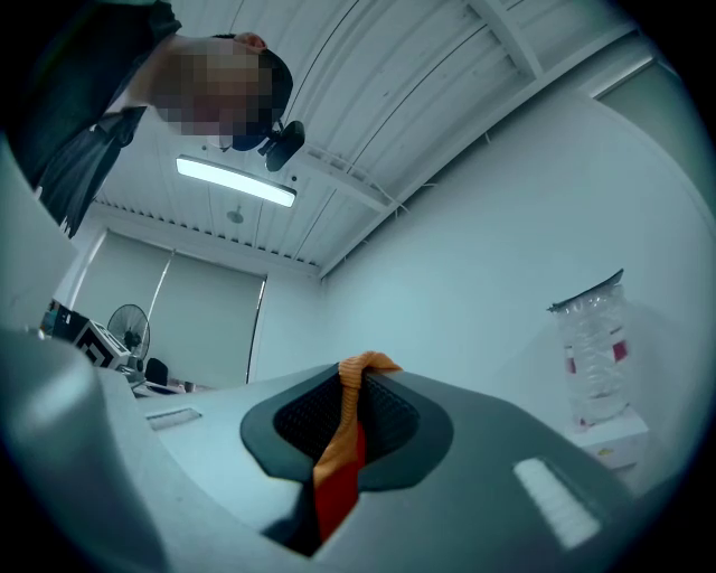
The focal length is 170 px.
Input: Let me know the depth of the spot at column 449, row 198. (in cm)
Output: 120.6 centimeters
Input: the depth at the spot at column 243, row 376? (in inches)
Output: 80.0 inches
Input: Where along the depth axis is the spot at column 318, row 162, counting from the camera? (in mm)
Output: 1299 millimeters
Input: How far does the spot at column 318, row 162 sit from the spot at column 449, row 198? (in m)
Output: 1.167 meters
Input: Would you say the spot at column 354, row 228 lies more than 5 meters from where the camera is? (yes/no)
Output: No
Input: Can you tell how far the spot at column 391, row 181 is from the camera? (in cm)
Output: 154.8 centimeters
